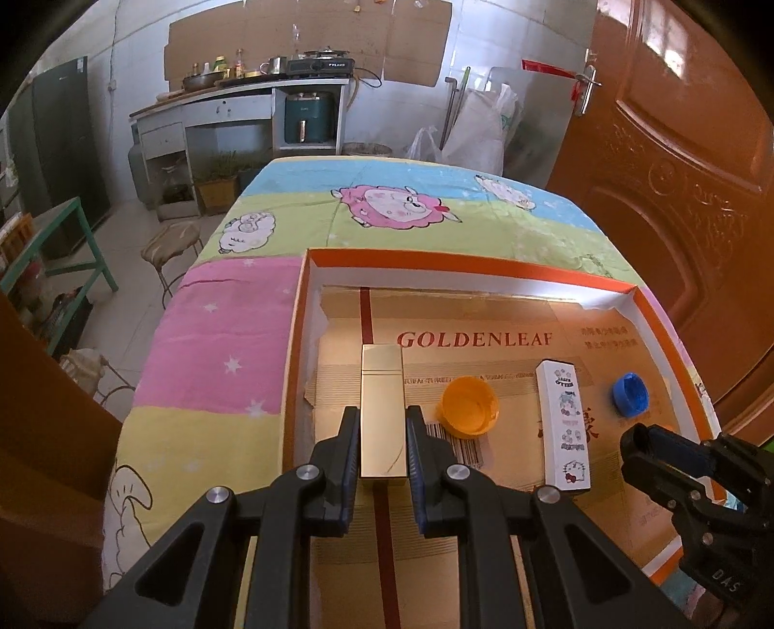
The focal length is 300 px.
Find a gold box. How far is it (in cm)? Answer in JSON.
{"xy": [382, 409], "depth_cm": 11.6}
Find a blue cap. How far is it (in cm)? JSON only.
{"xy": [630, 395], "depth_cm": 15.0}
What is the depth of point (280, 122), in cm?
111.6
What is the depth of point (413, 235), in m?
0.25
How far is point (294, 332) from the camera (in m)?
0.13
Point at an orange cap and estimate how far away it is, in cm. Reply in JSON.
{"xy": [468, 407], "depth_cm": 13.6}
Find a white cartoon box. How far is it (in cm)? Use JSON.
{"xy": [564, 426], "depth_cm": 13.0}
